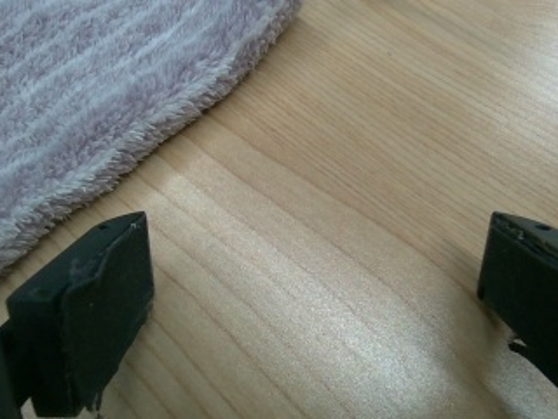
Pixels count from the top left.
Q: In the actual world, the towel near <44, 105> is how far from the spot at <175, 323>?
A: 9.0 centimeters
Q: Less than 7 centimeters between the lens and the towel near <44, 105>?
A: Nope
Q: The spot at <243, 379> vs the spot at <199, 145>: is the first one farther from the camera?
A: Nope
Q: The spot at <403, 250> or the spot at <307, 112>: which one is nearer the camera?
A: The spot at <403, 250>
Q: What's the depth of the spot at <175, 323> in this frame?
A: 9.7 centimeters
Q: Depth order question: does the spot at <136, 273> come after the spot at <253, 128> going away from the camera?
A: Nope
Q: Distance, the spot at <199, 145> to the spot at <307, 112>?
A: 3.8 centimeters
